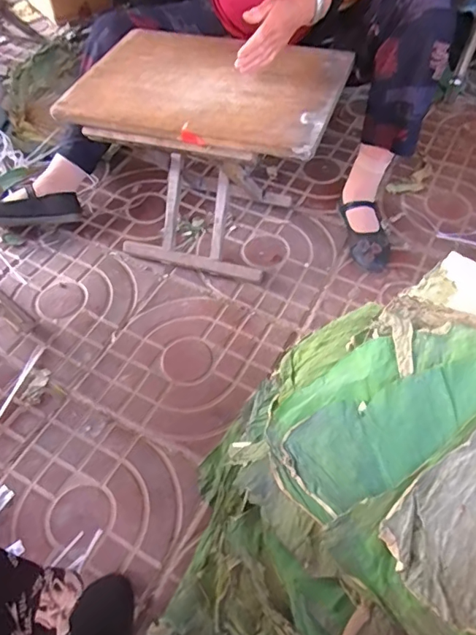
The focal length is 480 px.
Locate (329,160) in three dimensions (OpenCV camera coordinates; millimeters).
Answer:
(233, -398, 1234)

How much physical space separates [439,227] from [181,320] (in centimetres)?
61.1

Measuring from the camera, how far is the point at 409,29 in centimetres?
77.9

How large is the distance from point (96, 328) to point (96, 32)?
24.98 inches

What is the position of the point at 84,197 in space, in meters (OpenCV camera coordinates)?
(-0.368, -0.287, 1.160)

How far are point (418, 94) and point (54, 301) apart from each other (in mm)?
784

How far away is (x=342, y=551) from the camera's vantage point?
460 mm

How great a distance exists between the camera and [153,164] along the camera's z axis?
4.251 feet

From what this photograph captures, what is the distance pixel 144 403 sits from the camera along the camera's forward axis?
84.3 centimetres

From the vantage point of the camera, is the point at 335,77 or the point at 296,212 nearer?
the point at 335,77

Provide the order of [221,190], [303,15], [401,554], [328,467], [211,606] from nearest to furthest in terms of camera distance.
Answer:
[401,554] < [328,467] < [211,606] < [303,15] < [221,190]

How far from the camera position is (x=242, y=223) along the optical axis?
1.103 meters

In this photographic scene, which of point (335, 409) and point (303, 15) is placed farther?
point (303, 15)

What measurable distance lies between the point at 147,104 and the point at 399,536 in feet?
2.464

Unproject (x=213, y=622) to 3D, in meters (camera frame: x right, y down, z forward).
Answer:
(-0.032, 0.394, 0.627)

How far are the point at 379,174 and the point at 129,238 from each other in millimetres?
554

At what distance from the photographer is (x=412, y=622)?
42.7cm

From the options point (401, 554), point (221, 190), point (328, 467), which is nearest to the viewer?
point (401, 554)

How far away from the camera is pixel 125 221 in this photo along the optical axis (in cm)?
112.4

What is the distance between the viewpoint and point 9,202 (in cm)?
106.9

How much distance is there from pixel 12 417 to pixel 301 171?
84.7 cm

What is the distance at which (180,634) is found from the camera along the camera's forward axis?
62.9 centimetres
